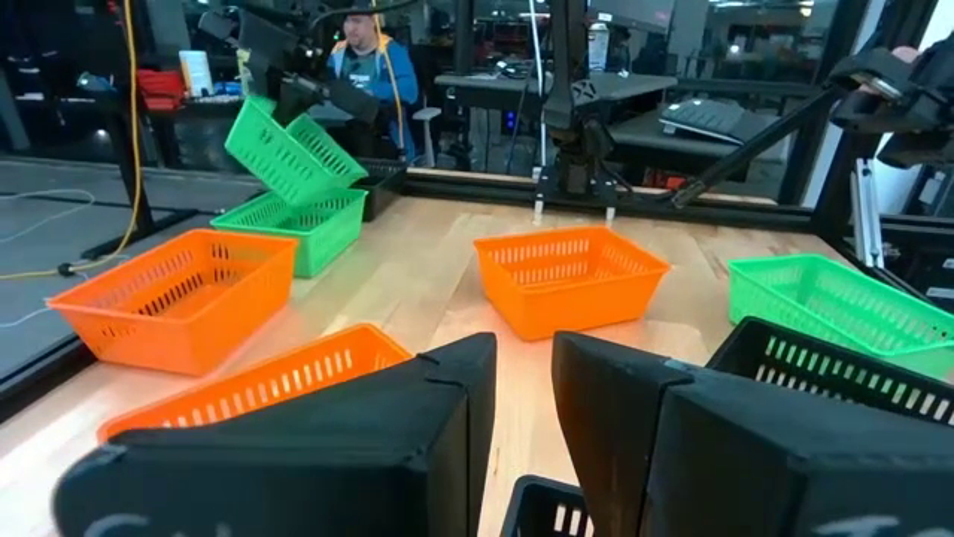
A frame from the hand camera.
> In which direction and by how much should the end effector translate sideways to align with the black basket at <766, 352>? Measure in mm. No need to be exact.
Right: 219 mm
> What's the depth to the black basket at <766, 352>? Measure in mm. No need to be exact.
Approx. 386 mm
